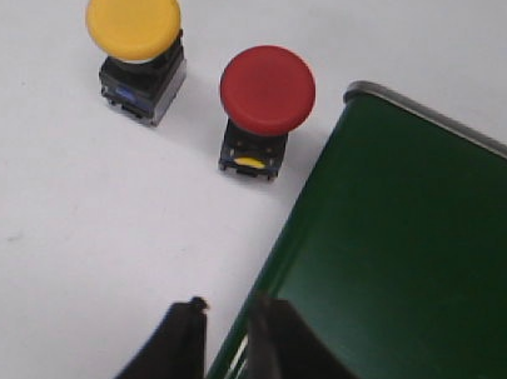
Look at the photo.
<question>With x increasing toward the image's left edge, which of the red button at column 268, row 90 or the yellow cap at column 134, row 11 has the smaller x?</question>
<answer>the red button</answer>
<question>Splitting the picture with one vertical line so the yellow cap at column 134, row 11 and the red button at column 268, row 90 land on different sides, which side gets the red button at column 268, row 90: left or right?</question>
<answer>right</answer>
